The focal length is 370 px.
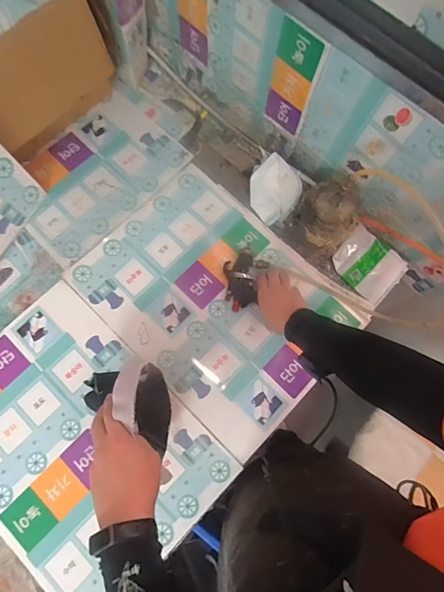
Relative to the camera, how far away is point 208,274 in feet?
2.62

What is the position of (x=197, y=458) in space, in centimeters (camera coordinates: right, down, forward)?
(-4.8, 31.3, 70.9)

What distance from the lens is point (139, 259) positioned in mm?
803

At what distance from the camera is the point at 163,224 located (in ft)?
2.72

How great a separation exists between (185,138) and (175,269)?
0.33 m

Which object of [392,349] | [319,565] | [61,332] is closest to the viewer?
[319,565]

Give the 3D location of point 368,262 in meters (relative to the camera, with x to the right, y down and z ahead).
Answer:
(0.327, -0.074, 0.820)

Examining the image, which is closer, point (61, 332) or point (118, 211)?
point (61, 332)

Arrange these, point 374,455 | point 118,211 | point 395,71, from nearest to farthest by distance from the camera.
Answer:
1. point 395,71
2. point 118,211
3. point 374,455

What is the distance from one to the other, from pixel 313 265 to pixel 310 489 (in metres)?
0.46

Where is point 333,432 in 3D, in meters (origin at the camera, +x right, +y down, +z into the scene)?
(0.438, 0.534, 1.442)

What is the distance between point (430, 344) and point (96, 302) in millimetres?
767

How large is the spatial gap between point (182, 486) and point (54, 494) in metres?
0.24

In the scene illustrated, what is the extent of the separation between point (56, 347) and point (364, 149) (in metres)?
0.71

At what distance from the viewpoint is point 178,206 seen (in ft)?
2.75

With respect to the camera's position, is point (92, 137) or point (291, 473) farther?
point (92, 137)

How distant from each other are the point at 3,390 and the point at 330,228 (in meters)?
0.72

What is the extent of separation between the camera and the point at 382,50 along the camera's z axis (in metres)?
0.53

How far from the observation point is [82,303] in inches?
30.42

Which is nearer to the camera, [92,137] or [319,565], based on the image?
[319,565]

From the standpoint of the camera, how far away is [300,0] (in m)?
0.56

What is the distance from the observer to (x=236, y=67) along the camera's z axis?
78.0cm

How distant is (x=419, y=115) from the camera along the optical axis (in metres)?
0.56
